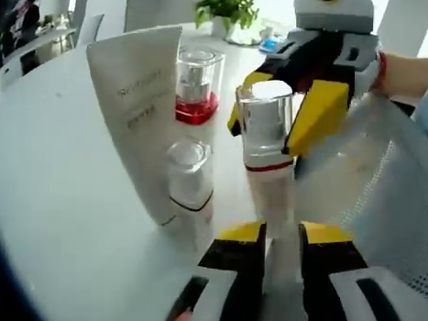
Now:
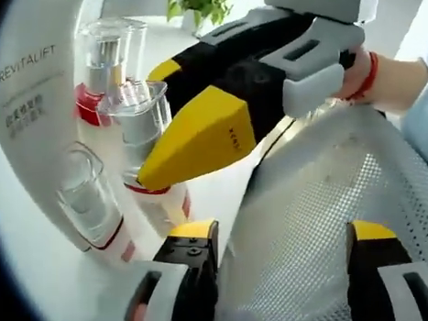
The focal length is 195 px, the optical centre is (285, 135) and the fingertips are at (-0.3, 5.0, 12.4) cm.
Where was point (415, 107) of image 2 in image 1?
[425, 98]
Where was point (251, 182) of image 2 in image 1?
[297, 170]
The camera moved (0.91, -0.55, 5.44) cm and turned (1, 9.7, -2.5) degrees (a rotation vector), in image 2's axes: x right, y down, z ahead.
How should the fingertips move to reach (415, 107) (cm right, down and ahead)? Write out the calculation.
In image 1: (425, 98)
Lens distortion: too large to triangulate
Depth by eye ~ 14.6 cm
Right of the camera ~ 11.8 cm
Down from the camera ~ -2.5 cm
Offset = (right, down, depth) - fingertips = (11.8, -2.5, 14.6) - (-0.3, 5.0, 12.4) = (12.1, -7.5, 2.2) cm
Between the fingers? no
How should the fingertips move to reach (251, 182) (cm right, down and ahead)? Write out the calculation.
In image 1: (297, 170)
Lens distortion: too large to triangulate
Depth by eye ~ 25.0 cm
Right of the camera ~ -4.5 cm
Down from the camera ~ 6.2 cm
Offset = (right, down, depth) - fingertips = (-4.5, 6.2, 25.0) - (-0.3, 5.0, 12.4) = (-4.2, 1.2, 12.6) cm
Between the fingers? no
